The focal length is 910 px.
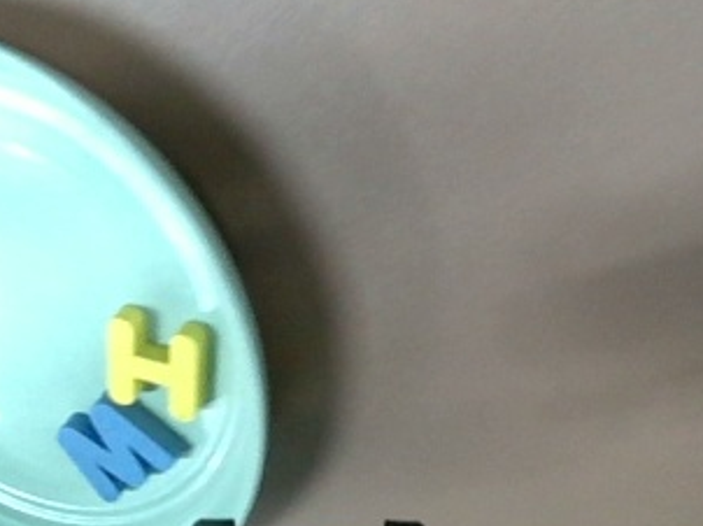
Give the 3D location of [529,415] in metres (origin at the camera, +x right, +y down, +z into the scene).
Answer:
(0.049, 0.042, 0.249)

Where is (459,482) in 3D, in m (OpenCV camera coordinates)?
(0.032, 0.065, 0.266)

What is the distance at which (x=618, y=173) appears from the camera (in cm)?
21.2

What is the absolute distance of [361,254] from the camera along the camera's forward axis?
0.801 ft

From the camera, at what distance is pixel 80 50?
9.68 inches

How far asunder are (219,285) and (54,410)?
0.359ft

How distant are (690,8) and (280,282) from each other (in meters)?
0.128

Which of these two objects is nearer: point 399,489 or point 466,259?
point 466,259

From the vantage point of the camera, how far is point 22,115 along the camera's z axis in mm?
252

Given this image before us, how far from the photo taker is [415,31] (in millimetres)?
214

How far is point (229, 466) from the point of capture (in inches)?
10.84

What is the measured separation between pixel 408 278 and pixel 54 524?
0.553 ft

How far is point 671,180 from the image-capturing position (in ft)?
0.685

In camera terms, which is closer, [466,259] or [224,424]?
[466,259]

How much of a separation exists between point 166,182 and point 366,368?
79 millimetres

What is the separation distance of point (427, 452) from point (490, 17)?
0.417ft

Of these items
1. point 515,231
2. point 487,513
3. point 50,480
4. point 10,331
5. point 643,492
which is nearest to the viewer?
point 515,231

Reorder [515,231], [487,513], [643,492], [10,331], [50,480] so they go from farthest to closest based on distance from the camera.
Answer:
[50,480] > [10,331] > [487,513] > [643,492] > [515,231]

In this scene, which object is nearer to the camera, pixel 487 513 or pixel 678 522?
pixel 678 522

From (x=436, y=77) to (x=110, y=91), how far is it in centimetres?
9.2

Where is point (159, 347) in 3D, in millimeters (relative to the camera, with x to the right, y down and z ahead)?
(-58, 26, 273)

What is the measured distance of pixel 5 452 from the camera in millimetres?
320

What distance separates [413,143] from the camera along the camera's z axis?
8.90 inches
